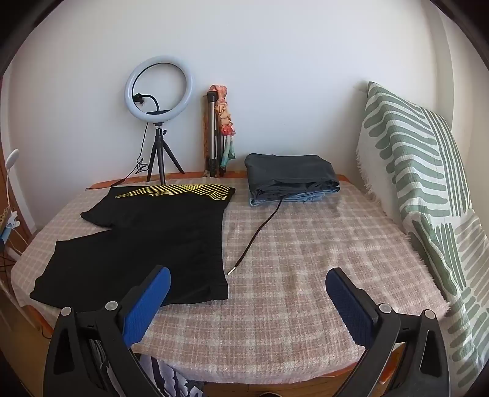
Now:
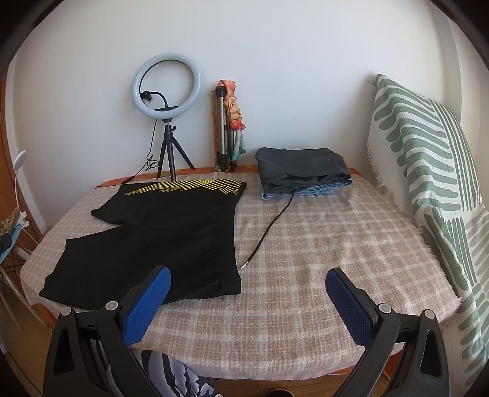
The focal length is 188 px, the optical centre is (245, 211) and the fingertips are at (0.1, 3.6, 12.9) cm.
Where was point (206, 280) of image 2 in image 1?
[194, 284]
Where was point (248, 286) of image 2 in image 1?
[235, 291]
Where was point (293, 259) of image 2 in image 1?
[280, 265]
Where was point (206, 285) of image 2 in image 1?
[195, 290]
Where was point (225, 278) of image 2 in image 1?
[213, 283]
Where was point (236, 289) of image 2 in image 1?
[223, 294]
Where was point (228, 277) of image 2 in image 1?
[216, 282]
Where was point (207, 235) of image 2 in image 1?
[195, 239]
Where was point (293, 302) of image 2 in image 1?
[280, 307]
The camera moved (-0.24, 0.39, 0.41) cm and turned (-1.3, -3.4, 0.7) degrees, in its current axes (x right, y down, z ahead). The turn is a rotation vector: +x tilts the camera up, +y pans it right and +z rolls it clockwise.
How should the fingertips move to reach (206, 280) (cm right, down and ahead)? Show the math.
In image 1: (194, 284)
Lens distortion: small
With the camera's turn undone = (194, 284) rotated by (1.3, 3.4, -0.7) degrees = (207, 279)
Shift in x = 207 - 206 = 1 px, too small to triangulate
Depth ~ 27.3 cm
Right of the camera ~ -6.1 cm
Down from the camera ~ 10.6 cm
Offset = (right, down, depth) - fingertips = (-6.1, 10.6, 27.3) - (0.1, 3.6, 12.9) = (-6.2, 7.0, 14.4) cm
Is that point where the fingertips would close? no
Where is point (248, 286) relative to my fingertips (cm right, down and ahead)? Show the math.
In image 1: (235, 291)
Lens distortion: small
With the camera's turn undone = (235, 291) rotated by (1.3, 3.4, -0.7) degrees = (247, 286)
Shift in x = 247 - 248 = -1 px, too small to triangulate
Depth ~ 28.1 cm
Right of the camera ~ 0.4 cm
Down from the camera ~ 11.9 cm
Offset = (right, down, depth) - fingertips = (0.4, 11.9, 28.1) - (0.1, 3.6, 12.9) = (0.3, 8.3, 15.2) cm
Is that point where the fingertips would close? no
